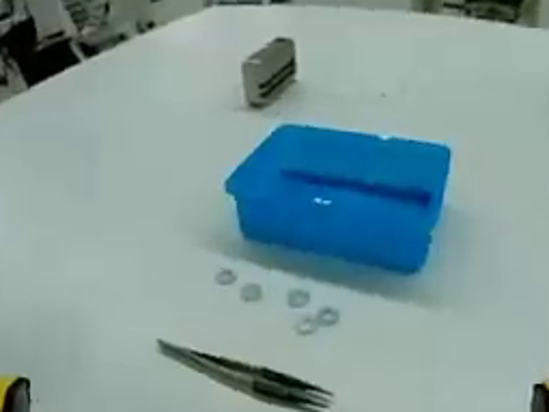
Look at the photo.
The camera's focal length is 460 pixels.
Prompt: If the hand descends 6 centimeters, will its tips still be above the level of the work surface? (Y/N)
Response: Y

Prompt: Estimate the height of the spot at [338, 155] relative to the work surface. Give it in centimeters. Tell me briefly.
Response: Measured up from the work surface, the spot at [338, 155] is at 2.9 centimeters.

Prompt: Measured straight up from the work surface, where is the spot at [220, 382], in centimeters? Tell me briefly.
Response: Measured up from the work surface, the spot at [220, 382] is at 0.0 centimeters.

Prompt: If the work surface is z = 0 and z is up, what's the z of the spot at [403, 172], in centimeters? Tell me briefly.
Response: The spot at [403, 172] is 2.7 centimeters above the work surface.

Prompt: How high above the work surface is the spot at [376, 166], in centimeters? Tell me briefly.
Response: Relative to the work surface, the height of the spot at [376, 166] is 2.6 centimeters.

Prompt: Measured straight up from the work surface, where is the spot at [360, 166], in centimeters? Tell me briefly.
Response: Measured up from the work surface, the spot at [360, 166] is at 2.3 centimeters.

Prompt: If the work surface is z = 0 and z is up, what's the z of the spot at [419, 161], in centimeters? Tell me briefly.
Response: The spot at [419, 161] is 4.0 centimeters above the work surface.

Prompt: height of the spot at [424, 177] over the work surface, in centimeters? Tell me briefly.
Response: Measured up from the work surface, the spot at [424, 177] is at 2.6 centimeters.

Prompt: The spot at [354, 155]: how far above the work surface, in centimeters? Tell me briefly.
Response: The spot at [354, 155] is 3.2 centimeters above the work surface.

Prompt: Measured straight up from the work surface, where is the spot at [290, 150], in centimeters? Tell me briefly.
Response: The spot at [290, 150] is 2.6 centimeters above the work surface.

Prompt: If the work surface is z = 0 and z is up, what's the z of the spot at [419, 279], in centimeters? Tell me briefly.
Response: Relative to the work surface, the height of the spot at [419, 279] is 0.0 centimeters.

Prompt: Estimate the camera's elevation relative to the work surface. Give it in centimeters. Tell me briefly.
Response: The camera is 24.8 centimeters above the work surface.

